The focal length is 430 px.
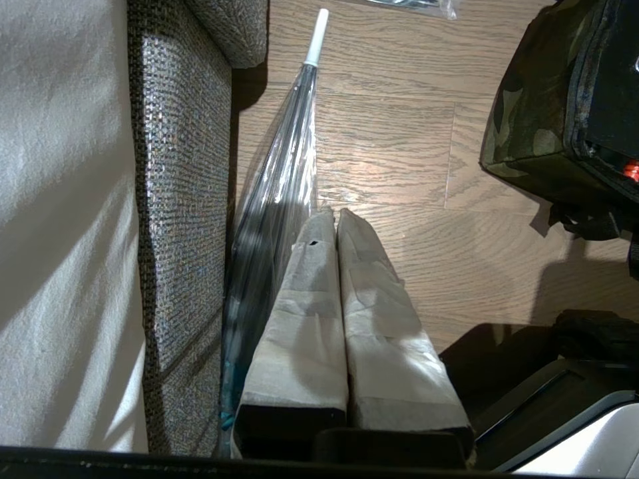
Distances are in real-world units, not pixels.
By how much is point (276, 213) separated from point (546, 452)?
0.346 m

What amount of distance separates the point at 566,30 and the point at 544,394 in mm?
341

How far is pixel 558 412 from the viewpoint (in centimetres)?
34.8

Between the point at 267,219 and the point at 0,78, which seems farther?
the point at 267,219

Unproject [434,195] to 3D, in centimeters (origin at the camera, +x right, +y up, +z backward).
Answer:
(14.3, 5.5, -56.0)

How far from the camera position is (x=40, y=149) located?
135mm

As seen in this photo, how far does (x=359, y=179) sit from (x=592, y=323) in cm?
31.3

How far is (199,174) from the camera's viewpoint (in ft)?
1.015

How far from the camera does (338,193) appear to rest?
0.555m

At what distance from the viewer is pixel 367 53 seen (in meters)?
0.539

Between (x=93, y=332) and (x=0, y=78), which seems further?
(x=93, y=332)

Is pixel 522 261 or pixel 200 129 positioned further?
pixel 522 261

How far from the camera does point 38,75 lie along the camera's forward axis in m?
0.135

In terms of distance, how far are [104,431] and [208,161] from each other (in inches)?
8.31

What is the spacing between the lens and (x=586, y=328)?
0.510 meters

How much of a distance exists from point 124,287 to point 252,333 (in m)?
0.318

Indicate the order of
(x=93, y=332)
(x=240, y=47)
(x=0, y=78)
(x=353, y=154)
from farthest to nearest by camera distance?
(x=353, y=154), (x=240, y=47), (x=93, y=332), (x=0, y=78)

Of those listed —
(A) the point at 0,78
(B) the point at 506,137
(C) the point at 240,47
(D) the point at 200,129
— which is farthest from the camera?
(B) the point at 506,137

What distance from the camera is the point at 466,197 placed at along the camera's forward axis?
562 mm

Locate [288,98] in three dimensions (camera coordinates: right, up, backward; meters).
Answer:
(-0.040, 0.174, -0.531)

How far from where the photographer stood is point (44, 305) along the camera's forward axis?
14.2 cm

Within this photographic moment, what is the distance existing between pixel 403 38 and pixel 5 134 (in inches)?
20.02

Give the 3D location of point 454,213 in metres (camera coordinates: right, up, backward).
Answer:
(0.169, 0.033, -0.564)
